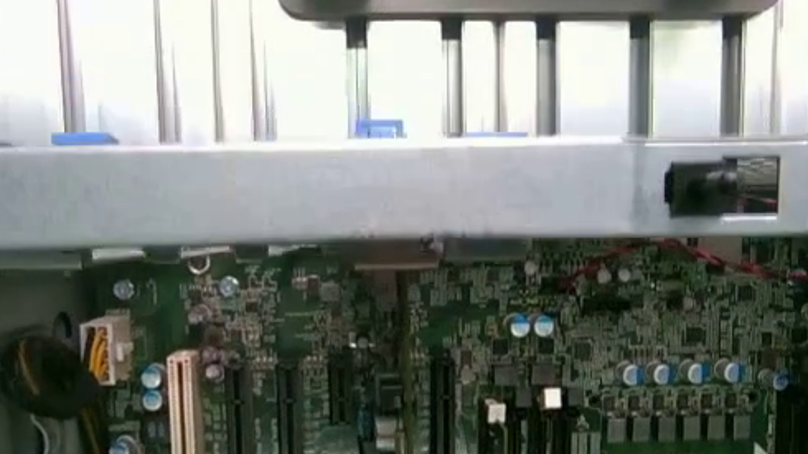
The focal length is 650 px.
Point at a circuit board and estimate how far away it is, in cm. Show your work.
Pixel: (601, 380)
Edges: (111, 428), (772, 428)
Span in the image = 772 − 111 = 661 px
Real span ≈ 27.1 cm
Depth = focal length × real span ÷ span in the image = 650 × 27.1 ÷ 661 = 26.6 cm
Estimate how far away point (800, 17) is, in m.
0.272
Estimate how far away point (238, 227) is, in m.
0.106
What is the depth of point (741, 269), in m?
0.260
